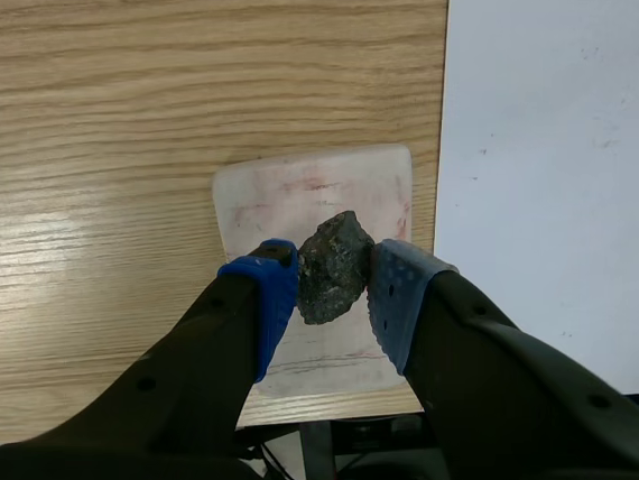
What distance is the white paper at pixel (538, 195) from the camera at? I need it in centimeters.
14.8 cm, roughly.
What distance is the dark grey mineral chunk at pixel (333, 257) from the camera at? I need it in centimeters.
13.2 cm, roughly.
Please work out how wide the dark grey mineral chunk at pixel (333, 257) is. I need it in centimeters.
The dark grey mineral chunk at pixel (333, 257): about 2.2 cm.
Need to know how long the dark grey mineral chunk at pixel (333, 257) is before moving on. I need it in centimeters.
It's 3.4 cm long.
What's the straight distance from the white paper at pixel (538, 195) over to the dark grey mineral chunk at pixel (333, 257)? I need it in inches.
I get 3.0 in.
